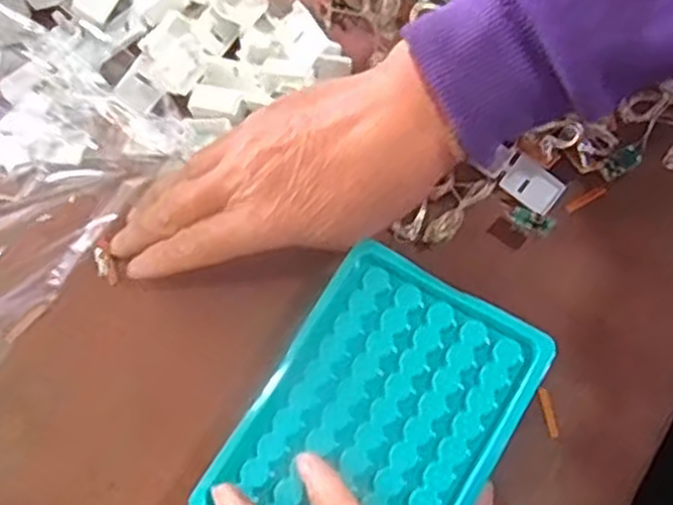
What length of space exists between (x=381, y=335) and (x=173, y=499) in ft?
0.386

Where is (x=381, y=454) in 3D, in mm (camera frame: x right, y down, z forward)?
(18, 80, 313)

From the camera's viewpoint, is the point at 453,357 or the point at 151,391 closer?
the point at 453,357

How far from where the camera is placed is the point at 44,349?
1.257 ft

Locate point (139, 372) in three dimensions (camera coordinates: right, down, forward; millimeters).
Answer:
(-90, 56, 378)

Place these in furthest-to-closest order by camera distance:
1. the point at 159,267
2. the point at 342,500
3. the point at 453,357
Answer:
the point at 159,267 → the point at 453,357 → the point at 342,500

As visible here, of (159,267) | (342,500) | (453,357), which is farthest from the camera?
(159,267)

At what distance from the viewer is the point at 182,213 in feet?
1.150

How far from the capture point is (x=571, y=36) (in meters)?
0.278

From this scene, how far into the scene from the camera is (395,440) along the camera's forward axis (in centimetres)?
31.5

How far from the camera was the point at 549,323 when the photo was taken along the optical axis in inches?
13.79

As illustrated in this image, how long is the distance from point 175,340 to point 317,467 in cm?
11.3

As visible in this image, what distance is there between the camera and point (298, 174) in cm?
32.1

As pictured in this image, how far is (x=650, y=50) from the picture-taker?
0.277 meters

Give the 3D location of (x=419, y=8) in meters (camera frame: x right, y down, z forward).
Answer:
(0.042, -0.122, 0.396)

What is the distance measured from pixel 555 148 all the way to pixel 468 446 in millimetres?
148

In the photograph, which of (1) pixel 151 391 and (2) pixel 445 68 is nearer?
(2) pixel 445 68

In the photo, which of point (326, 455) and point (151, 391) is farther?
point (151, 391)

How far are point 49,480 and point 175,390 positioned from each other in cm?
6.3

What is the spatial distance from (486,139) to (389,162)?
3.9 cm

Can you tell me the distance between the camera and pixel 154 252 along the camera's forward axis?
14.41 inches

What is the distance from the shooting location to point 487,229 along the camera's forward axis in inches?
14.85

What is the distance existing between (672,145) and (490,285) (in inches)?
4.75
